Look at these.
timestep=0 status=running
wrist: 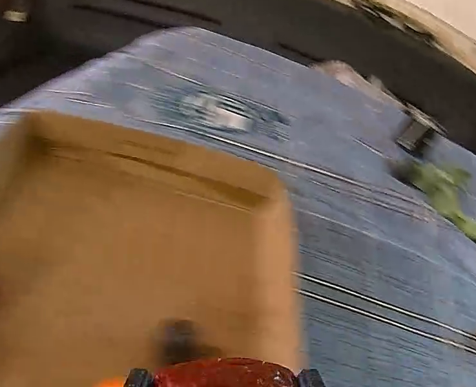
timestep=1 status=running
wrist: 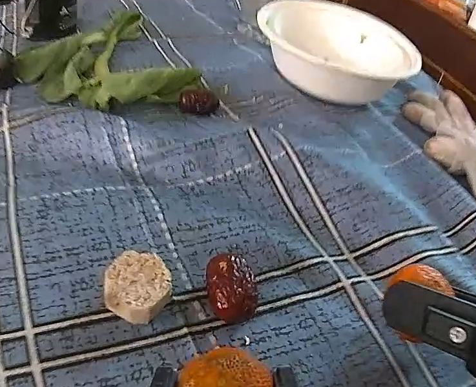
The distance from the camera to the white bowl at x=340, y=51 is 382 millimeters.
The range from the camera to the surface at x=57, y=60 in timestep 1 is 292 millimeters.
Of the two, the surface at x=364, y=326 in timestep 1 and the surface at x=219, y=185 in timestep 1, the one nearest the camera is the surface at x=364, y=326 in timestep 1.
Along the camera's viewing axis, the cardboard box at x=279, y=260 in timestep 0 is 238 millimeters out.
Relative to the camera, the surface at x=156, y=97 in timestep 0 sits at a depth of 427 millimeters.
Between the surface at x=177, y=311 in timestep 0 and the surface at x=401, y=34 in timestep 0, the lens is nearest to the surface at x=177, y=311 in timestep 0.
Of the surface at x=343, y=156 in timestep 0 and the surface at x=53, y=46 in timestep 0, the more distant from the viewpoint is the surface at x=53, y=46 in timestep 0.
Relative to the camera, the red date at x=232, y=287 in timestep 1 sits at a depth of 153 millimeters.
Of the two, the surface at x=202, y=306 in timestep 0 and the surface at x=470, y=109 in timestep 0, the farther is the surface at x=470, y=109 in timestep 0.
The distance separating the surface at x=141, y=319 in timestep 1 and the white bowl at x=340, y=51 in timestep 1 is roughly 340 millimeters.
